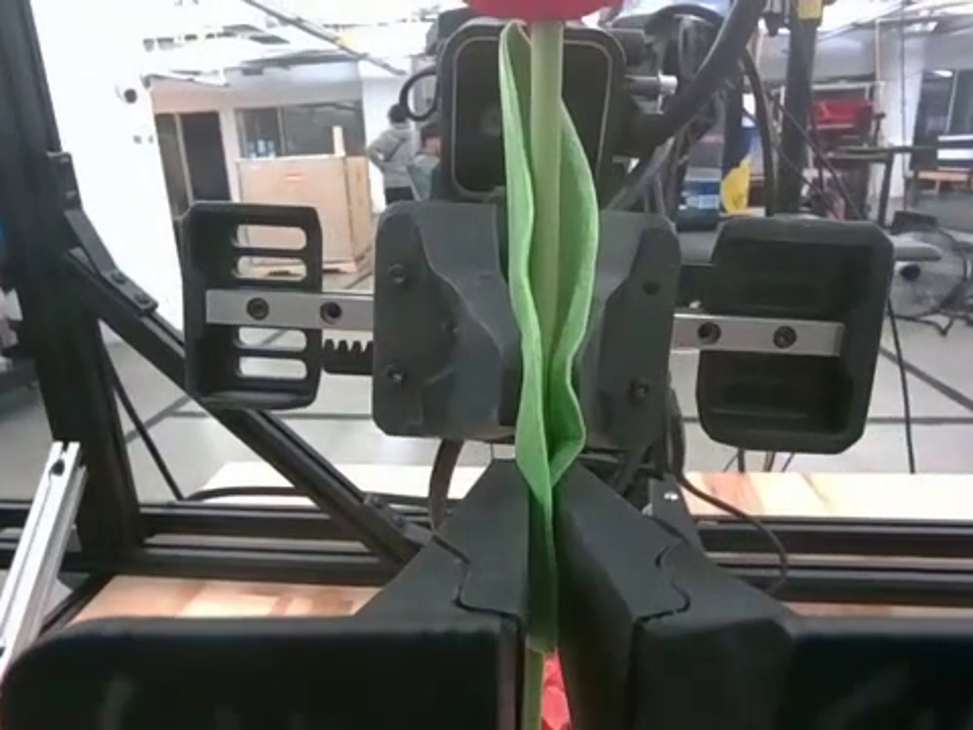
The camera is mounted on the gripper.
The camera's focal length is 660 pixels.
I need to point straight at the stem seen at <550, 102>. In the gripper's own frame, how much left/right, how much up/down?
Right 0.1 inches, up 2.3 inches.
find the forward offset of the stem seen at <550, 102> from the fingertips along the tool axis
0.4 inches.
